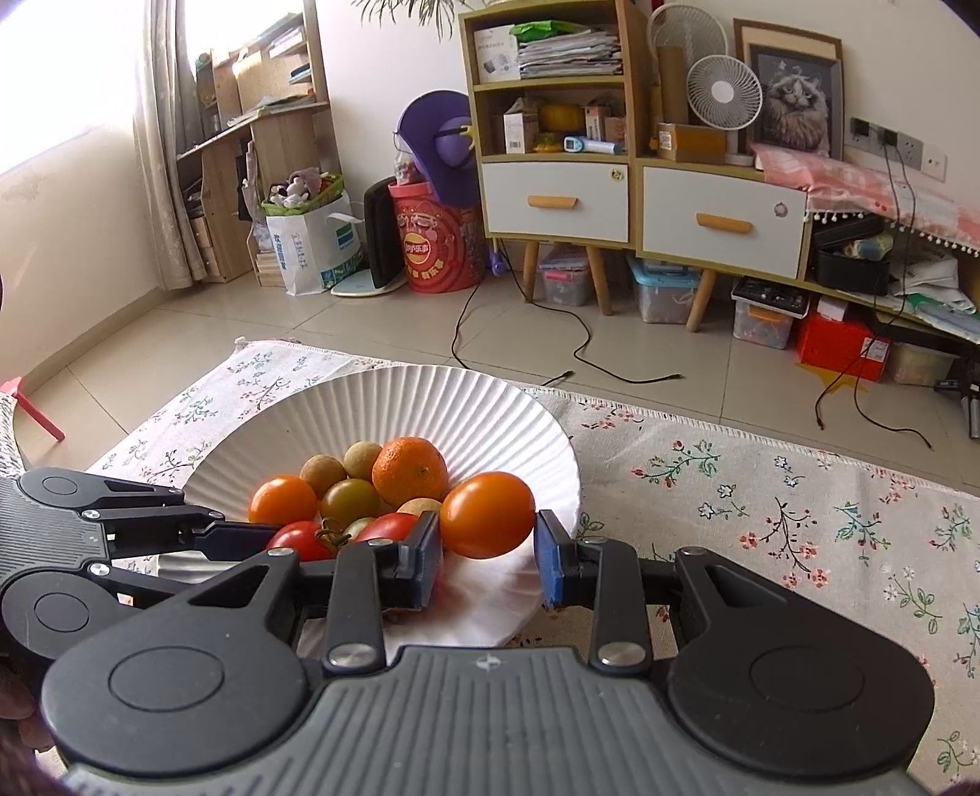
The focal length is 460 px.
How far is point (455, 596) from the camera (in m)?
0.165
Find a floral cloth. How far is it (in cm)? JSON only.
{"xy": [828, 554], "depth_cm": 17.3}
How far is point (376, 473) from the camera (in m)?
0.209
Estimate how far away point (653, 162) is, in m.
0.772
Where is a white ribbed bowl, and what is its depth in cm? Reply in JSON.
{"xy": [484, 424], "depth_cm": 23.8}
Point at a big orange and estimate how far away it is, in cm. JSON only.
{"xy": [410, 468], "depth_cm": 20.5}
